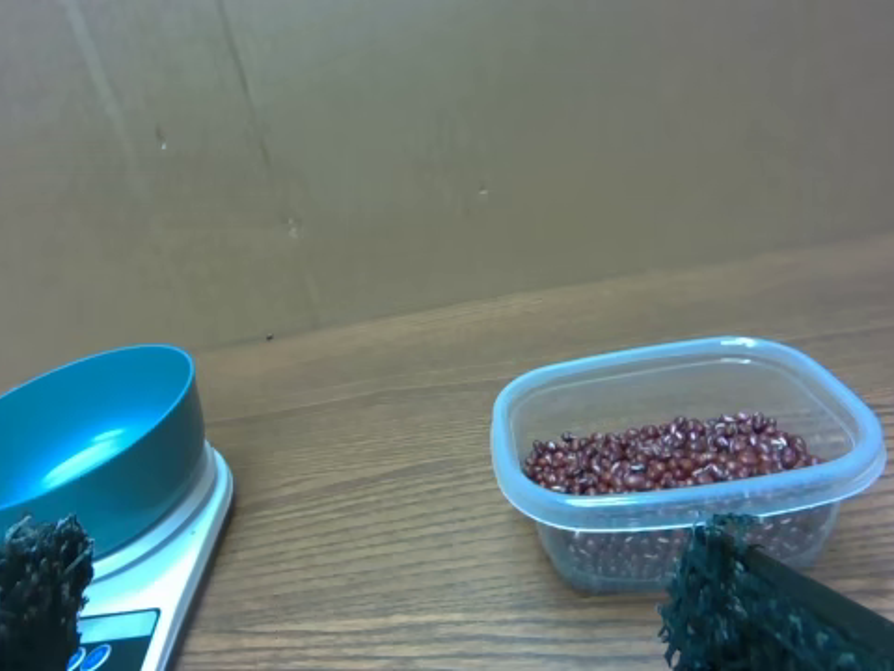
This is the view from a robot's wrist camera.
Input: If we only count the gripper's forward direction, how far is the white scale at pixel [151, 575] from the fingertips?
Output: 179 mm
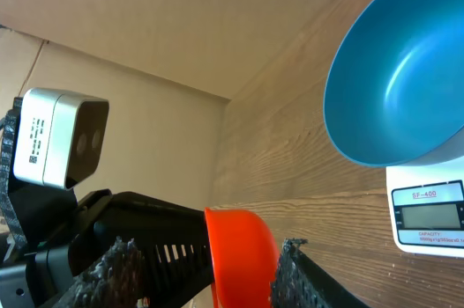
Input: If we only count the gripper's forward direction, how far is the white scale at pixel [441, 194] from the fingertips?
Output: 147 mm
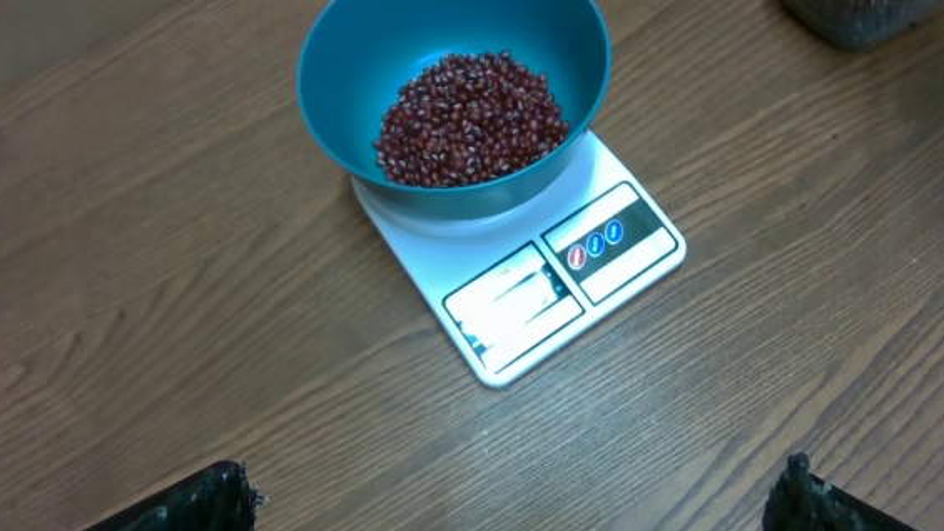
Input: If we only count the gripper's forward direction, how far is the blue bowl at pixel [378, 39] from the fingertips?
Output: 300 mm
